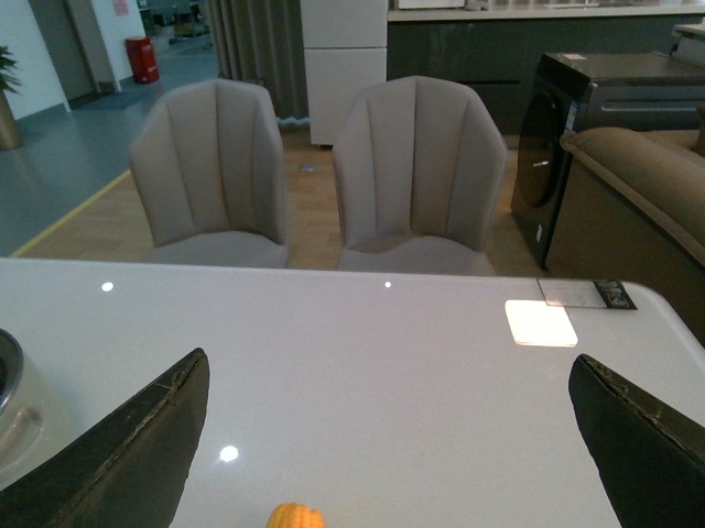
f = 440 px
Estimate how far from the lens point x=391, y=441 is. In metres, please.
0.488 metres
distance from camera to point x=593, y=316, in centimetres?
66.6 centimetres
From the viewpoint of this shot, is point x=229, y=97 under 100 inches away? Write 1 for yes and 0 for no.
1
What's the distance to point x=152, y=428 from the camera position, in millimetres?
75 millimetres
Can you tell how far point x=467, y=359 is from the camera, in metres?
0.596 metres
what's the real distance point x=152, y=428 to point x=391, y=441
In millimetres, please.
451 millimetres
